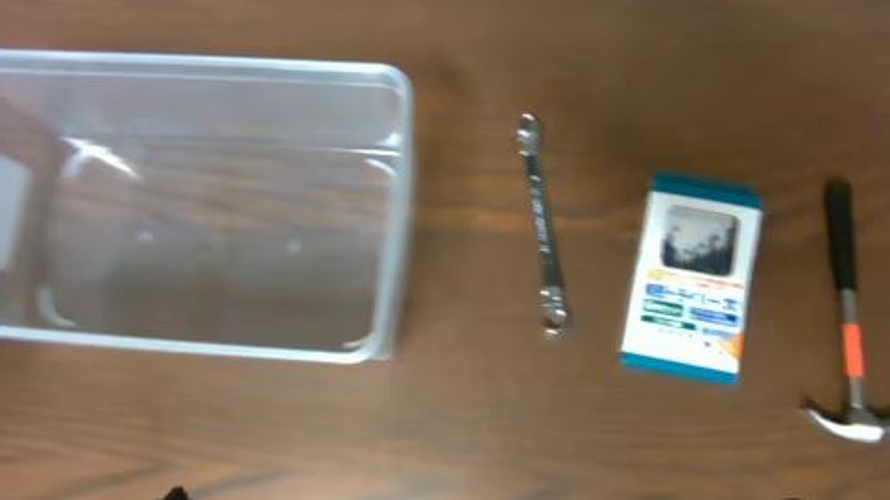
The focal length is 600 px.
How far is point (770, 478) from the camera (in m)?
0.402
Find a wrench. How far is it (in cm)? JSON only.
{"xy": [554, 307], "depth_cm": 43.1}
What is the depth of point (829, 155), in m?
0.435
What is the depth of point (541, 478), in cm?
41.3
